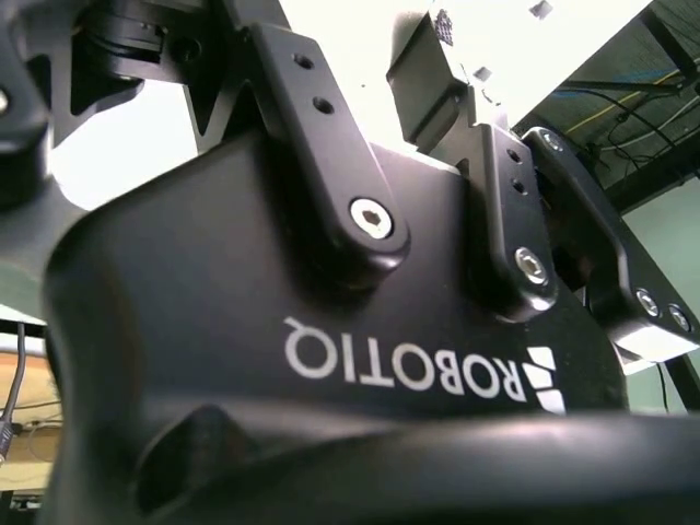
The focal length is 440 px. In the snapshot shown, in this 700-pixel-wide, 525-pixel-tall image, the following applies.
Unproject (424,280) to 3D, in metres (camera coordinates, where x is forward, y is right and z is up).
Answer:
(0.083, 0.015, -0.004)

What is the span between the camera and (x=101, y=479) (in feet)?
0.17

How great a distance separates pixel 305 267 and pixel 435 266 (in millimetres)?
28

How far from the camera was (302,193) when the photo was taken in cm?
7.5

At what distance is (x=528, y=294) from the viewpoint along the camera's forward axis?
0.08 metres

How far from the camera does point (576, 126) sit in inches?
48.43

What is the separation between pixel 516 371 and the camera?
8.1 centimetres

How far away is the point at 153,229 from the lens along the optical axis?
0.07 metres

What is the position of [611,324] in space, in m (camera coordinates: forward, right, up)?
(0.108, 0.066, -0.016)

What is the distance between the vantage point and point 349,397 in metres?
0.06

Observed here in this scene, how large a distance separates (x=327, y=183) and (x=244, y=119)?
0.126ft

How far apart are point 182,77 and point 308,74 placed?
0.147 feet

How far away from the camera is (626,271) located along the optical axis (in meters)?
0.11

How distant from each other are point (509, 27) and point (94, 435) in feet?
0.68

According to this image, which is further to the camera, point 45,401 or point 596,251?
point 45,401

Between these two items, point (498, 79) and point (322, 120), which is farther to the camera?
point (498, 79)

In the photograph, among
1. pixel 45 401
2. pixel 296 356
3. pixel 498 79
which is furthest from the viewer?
pixel 45 401

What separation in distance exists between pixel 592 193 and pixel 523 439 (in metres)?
0.10

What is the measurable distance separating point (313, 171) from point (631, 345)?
9.3 cm

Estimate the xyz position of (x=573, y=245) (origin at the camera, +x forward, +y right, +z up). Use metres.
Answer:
(0.125, 0.066, 0.004)

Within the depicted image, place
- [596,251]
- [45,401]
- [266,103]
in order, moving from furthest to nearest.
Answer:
[45,401] → [596,251] → [266,103]

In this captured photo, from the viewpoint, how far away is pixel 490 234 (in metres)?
0.09

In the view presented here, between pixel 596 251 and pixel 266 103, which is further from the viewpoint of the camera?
pixel 596 251
